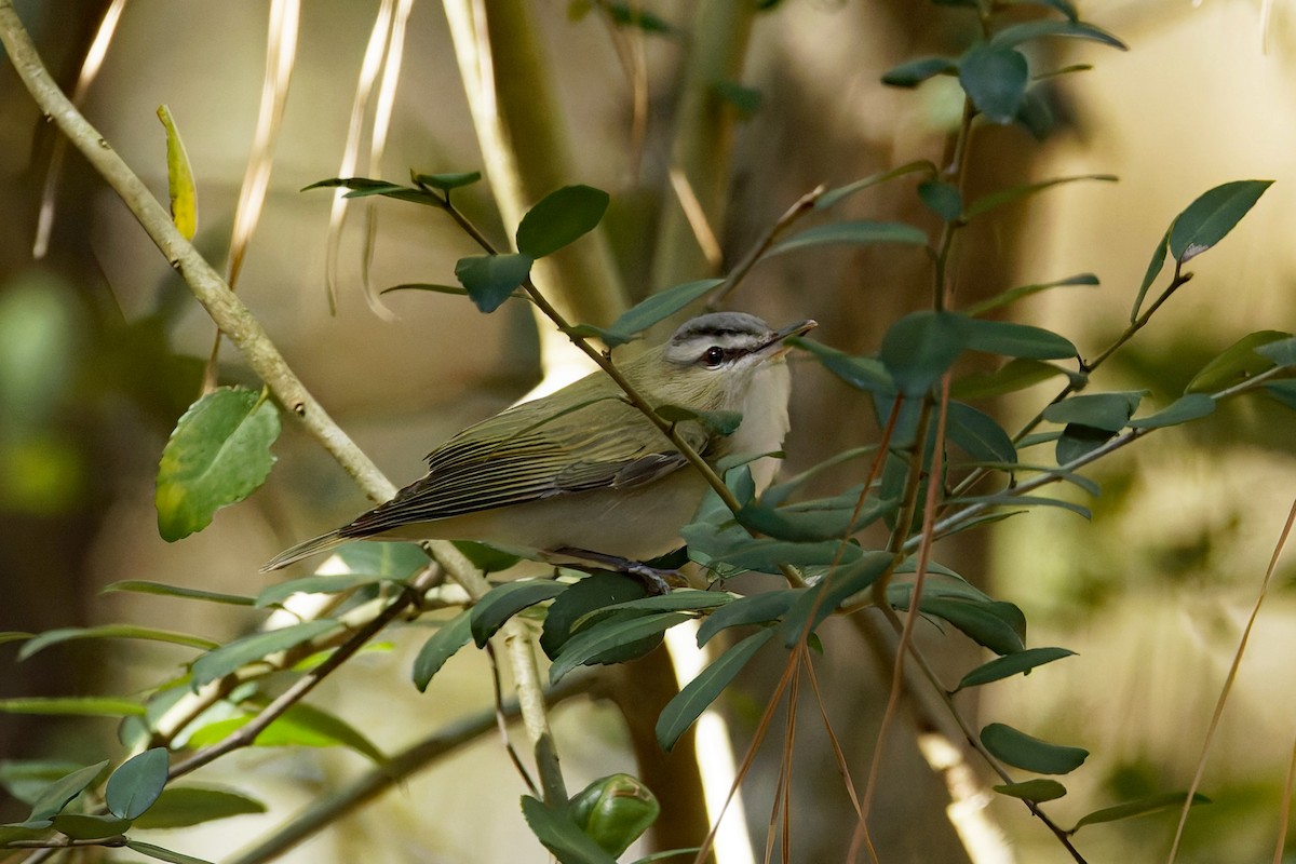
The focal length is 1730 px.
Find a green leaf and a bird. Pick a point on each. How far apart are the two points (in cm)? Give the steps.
Green leaf: at (111, 632), depth ≈ 35.1 cm
Bird: at (596, 456), depth ≈ 37.1 cm
Offset in the image plane ≈ 10.4 cm
Depth offset = 37.1 − 35.1 = 2.0 cm
Distance = √(offset in the image plane² + depth offset²) = √(10.4² + 2.0²) = 10.6 cm
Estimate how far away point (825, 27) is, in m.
0.461
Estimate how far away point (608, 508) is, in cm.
36.7
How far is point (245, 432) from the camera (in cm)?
32.3
